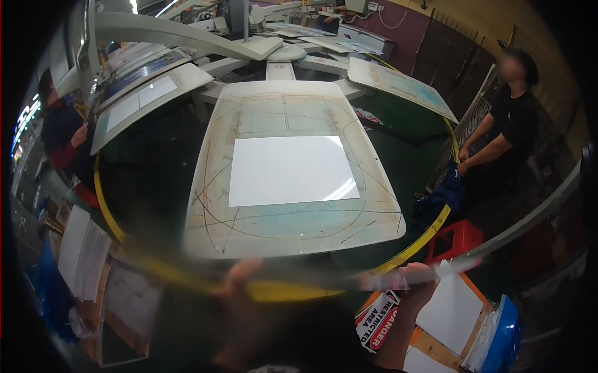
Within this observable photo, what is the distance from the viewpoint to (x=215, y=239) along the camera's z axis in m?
0.41

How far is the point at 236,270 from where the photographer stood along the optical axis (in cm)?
27.3

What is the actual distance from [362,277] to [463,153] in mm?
1107

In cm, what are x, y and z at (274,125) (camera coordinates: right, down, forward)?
(-10.2, -23.4, 66.0)

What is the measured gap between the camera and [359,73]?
1055 mm

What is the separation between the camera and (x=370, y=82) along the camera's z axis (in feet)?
3.27

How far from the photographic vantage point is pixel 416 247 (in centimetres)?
60.2

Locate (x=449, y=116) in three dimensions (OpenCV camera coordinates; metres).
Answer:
(1.020, -0.512, 0.969)

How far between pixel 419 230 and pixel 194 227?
3.751ft

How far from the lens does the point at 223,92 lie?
0.78m

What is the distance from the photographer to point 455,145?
3.471 feet

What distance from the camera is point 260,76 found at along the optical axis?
1331 millimetres

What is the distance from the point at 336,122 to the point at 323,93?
24.2cm

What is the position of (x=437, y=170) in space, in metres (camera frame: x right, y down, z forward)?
(1.374, -0.195, 1.595)

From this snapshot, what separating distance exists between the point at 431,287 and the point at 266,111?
75.9 centimetres

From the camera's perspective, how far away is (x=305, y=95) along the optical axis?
0.80 m

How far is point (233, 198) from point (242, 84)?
2.139 ft
